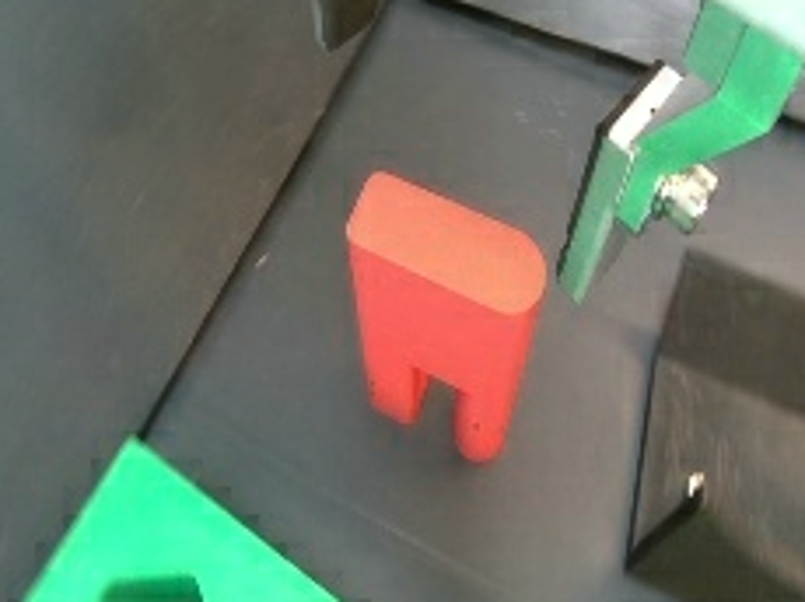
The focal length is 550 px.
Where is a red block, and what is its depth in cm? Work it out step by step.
Location: (449, 292)
Edges: (356, 285), (523, 356)
Apparent size = √((523 - 356)² + (356 - 285)²) = 181 px
Actual size ≈ 5.9 cm
Depth = focal length × actual size / apparent size = 550 × 5.9 / 181 = 17.9 cm
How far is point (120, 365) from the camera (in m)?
0.24
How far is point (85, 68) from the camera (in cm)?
23.9
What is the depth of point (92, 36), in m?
0.24
